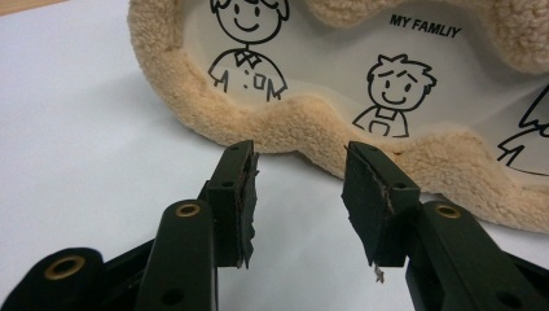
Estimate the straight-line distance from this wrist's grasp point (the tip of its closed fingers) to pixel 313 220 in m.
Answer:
0.061

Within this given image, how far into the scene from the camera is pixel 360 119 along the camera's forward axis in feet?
0.545

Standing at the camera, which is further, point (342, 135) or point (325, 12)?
point (342, 135)

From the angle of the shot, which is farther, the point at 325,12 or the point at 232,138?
the point at 232,138

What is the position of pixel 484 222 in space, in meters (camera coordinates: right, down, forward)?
(0.129, 0.041, 0.169)

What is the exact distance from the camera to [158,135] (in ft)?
0.636

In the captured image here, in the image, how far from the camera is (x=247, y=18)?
151 millimetres

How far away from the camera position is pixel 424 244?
6.6cm

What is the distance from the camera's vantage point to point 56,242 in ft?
0.474

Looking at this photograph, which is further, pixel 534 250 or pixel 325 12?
pixel 534 250

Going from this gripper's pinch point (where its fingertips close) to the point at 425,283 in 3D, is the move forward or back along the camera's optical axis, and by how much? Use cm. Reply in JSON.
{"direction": "back", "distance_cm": 4.6}

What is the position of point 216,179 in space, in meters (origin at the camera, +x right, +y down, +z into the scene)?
(-0.016, 0.007, 0.079)

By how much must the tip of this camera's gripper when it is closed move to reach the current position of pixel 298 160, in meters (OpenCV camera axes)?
(0.006, -0.003, 0.078)

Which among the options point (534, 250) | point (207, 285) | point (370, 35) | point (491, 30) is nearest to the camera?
point (207, 285)

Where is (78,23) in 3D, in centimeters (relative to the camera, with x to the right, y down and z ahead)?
(-19.1, -12.8, 27.2)

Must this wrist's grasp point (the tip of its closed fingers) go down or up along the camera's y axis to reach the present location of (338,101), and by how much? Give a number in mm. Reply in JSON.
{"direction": "up", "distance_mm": 38}

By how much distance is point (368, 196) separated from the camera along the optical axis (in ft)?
0.278

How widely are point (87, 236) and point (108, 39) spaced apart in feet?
0.642

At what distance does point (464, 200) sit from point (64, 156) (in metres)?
0.244

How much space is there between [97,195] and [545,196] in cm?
25.0

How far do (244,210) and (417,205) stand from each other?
0.154ft

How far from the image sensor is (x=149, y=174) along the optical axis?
174 millimetres

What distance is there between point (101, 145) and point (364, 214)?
17.4cm

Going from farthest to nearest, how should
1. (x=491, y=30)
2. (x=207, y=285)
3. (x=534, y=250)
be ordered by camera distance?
(x=534, y=250) → (x=491, y=30) → (x=207, y=285)

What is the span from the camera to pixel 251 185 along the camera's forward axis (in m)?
0.094

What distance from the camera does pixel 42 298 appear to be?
0.049 metres

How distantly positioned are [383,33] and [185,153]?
0.136 metres
